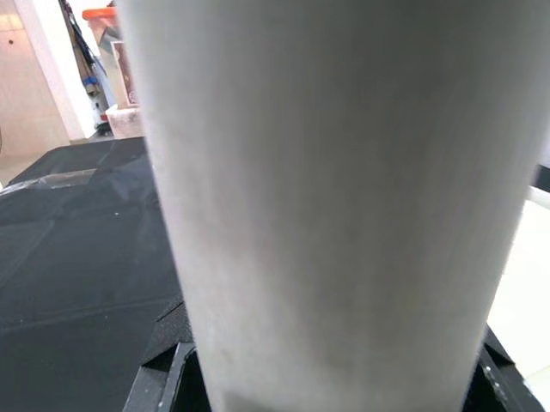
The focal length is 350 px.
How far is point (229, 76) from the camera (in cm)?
3.9
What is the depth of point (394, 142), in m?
0.04
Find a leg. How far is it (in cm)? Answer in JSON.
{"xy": [345, 197], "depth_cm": 4.2}
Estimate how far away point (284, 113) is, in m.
0.04
